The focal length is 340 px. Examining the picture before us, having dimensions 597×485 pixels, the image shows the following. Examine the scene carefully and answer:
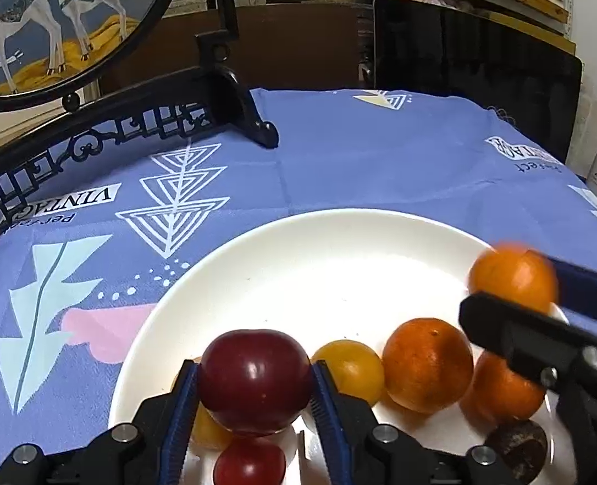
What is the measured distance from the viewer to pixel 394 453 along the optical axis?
0.215ft

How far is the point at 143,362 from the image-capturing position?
0.14 metres

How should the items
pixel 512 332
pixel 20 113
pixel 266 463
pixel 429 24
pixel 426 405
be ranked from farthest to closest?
pixel 429 24 > pixel 20 113 > pixel 426 405 > pixel 266 463 > pixel 512 332

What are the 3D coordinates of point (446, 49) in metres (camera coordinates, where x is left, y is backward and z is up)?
(-1.005, -1.821, 1.295)

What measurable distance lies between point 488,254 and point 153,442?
12.0 cm

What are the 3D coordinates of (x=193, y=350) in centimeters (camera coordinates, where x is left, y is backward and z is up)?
(5.2, -15.7, -5.4)

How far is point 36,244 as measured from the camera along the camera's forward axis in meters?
0.25

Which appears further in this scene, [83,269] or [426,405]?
[83,269]

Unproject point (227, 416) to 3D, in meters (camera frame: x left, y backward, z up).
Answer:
(0.021, -0.091, -0.053)

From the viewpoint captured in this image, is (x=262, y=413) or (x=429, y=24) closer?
(x=262, y=413)

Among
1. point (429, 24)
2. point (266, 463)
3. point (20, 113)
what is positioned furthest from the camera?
point (429, 24)

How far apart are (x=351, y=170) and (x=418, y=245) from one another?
5.46 inches

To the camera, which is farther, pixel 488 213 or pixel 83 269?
pixel 488 213

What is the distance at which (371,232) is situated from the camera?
21.6 centimetres

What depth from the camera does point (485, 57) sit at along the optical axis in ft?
4.94

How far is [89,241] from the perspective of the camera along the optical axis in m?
0.25

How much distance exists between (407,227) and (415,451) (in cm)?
16.5

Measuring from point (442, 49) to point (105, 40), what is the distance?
2.32 m

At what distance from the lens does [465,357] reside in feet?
0.44

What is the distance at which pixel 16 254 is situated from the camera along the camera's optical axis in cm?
23.8

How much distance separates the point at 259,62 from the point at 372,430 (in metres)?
1.07

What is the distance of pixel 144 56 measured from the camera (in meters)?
0.86

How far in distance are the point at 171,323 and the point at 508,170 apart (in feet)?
1.26
